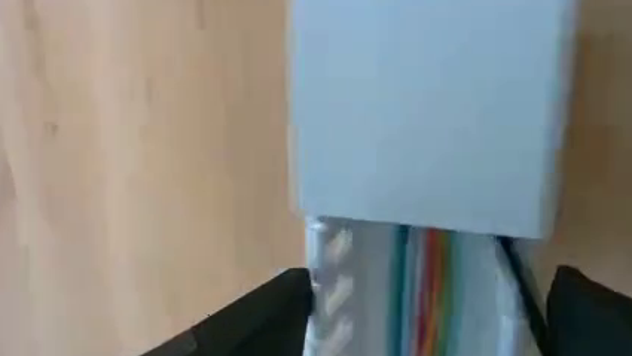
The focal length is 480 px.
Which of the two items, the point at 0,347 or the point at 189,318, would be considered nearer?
the point at 189,318

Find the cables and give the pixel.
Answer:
(414, 337)

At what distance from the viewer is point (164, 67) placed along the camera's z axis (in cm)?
15.9

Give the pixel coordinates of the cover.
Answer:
[429, 76]

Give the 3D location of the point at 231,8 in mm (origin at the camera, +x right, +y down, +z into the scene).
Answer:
(-24, -49, 146)

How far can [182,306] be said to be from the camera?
17.9cm

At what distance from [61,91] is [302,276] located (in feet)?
0.40

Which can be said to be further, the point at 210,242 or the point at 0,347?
the point at 0,347

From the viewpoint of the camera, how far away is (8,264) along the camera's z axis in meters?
0.20

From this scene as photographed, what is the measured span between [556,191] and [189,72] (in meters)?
0.11

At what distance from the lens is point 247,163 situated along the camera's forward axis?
15.6cm

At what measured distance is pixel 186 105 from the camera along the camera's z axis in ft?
0.52

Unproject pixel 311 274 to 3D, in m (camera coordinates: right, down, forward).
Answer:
(-0.001, 0.021, 0.104)

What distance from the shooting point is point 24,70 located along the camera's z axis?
179 mm

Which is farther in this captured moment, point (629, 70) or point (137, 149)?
point (137, 149)

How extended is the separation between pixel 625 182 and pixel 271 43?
0.344 ft

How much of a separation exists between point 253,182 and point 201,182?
19 mm

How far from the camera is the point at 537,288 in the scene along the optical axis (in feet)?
0.43

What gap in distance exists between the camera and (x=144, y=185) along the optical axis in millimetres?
172
